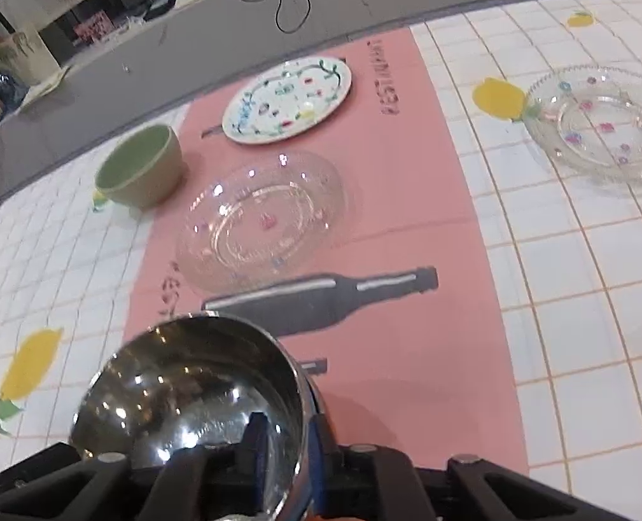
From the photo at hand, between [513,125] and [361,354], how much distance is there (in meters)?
0.22

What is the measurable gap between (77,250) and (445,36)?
45.4 cm

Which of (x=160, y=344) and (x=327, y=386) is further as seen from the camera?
(x=327, y=386)

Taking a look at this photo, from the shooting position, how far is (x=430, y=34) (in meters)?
0.47

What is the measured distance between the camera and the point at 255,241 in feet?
1.19

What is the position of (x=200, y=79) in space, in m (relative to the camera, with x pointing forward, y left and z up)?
(1.473, 0.390, 0.609)

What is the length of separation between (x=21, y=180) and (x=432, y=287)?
1991 mm

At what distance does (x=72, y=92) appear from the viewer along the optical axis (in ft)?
4.76

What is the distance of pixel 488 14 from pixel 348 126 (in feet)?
0.78

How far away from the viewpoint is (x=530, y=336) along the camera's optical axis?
24.2 cm

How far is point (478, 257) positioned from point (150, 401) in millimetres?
206

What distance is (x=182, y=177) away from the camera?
0.46 m

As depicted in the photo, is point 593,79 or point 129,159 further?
point 129,159

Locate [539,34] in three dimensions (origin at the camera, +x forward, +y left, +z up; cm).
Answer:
(41.2, -22.5, 23.6)

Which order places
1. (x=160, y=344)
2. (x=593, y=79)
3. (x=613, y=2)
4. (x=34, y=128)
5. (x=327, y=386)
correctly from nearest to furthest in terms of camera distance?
(x=160, y=344), (x=327, y=386), (x=593, y=79), (x=613, y=2), (x=34, y=128)

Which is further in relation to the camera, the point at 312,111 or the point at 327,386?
the point at 312,111

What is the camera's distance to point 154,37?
1.34m

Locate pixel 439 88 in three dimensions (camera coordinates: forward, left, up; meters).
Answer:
(0.403, -0.107, 0.156)

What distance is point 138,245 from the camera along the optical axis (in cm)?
42.3

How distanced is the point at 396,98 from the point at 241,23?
44.26 inches

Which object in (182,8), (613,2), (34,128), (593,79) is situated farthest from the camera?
(34,128)

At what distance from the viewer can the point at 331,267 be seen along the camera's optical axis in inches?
12.61

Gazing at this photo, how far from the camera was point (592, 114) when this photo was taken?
0.32m
